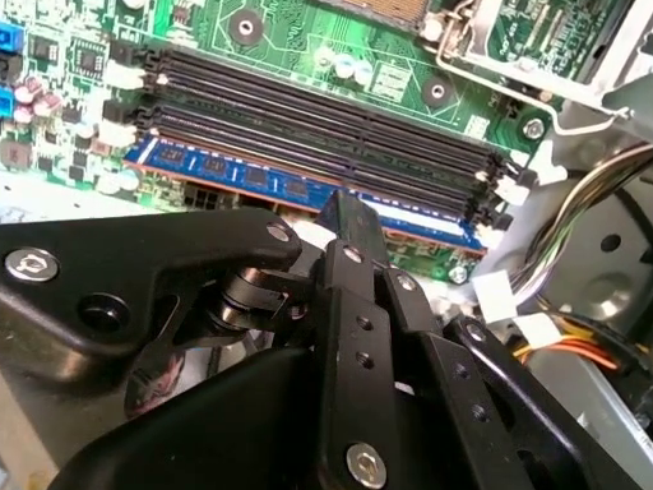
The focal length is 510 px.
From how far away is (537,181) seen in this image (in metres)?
0.210

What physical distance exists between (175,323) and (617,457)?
0.596 ft

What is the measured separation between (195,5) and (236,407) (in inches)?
5.95

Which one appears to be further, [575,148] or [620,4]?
[575,148]

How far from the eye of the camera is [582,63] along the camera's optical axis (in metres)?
0.190

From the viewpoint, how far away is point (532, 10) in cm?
18.1

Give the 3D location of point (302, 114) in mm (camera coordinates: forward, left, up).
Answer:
(189, 9, 49)

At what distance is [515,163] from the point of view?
19.5 cm

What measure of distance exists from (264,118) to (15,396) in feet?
0.475

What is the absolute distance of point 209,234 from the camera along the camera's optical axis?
0.098 meters

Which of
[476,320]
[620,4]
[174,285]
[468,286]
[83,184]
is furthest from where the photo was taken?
[468,286]

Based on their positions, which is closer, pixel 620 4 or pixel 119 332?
pixel 119 332

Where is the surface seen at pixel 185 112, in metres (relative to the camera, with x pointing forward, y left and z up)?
(0.186, 0.052, 0.049)

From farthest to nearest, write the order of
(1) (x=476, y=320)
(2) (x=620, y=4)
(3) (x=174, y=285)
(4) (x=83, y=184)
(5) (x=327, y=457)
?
(4) (x=83, y=184) > (2) (x=620, y=4) > (1) (x=476, y=320) > (3) (x=174, y=285) > (5) (x=327, y=457)

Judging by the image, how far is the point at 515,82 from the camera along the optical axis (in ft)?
0.625

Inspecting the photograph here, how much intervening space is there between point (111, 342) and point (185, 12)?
0.477 ft

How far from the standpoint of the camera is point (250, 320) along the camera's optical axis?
10.7 cm

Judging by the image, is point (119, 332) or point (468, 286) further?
point (468, 286)

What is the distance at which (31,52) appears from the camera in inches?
7.02

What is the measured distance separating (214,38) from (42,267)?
0.135 metres

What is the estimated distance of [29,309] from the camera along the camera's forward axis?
6.2cm

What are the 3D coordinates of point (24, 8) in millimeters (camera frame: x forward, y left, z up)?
(171, 104, 82)

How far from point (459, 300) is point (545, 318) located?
0.124 feet
